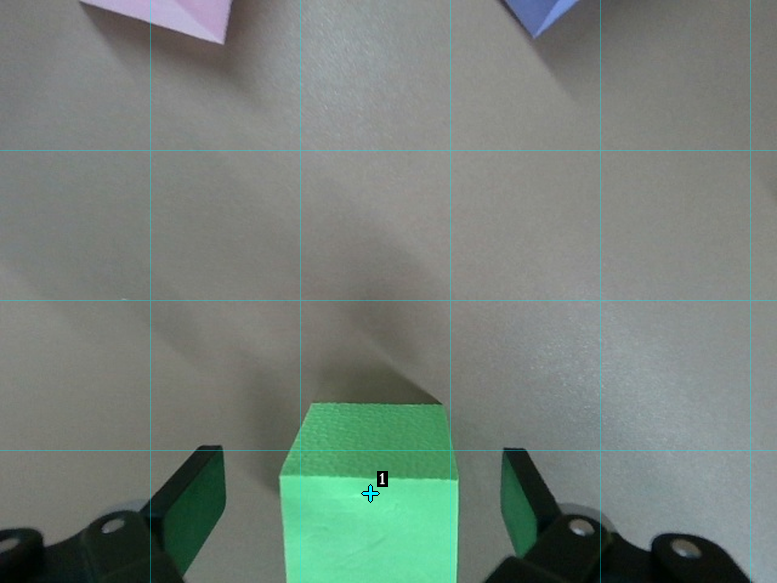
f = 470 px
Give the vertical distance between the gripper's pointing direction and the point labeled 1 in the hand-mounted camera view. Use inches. down by 0.1 inches
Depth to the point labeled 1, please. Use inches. 6.2 inches
